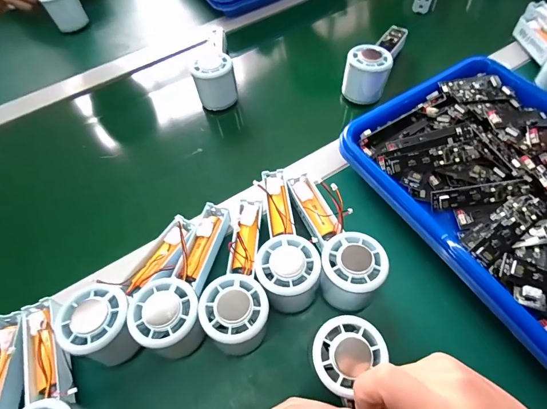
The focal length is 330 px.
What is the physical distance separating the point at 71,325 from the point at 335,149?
1.063ft

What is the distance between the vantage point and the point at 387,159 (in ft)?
1.187

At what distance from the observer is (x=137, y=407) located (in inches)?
11.47

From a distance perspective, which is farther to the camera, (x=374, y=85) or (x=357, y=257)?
(x=374, y=85)

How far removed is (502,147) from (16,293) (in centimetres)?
151.4

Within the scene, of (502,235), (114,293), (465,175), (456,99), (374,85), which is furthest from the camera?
(374,85)

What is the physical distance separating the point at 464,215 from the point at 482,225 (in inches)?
0.73

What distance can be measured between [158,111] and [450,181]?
3.164 ft

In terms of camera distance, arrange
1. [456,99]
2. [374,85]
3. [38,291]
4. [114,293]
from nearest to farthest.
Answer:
[114,293]
[456,99]
[374,85]
[38,291]

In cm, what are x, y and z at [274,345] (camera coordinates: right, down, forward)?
(0.1, 13.4, 30.9)

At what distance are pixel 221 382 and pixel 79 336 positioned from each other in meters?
0.127

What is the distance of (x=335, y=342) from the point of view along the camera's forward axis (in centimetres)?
25.6

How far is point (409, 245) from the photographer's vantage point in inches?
13.65

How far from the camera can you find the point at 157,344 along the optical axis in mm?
259

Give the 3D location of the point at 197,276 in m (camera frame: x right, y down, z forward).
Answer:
(-0.073, 0.069, 0.312)

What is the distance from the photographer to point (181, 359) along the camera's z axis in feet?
1.024

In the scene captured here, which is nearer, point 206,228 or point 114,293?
point 114,293

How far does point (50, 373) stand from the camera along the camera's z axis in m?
0.271

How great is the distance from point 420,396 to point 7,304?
144.6 cm

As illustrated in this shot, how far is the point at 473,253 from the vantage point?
31.3 cm

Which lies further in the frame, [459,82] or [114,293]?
[459,82]

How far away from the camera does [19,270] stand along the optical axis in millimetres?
1225

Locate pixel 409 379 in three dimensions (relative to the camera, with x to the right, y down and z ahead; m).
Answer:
(0.078, 0.100, 0.188)
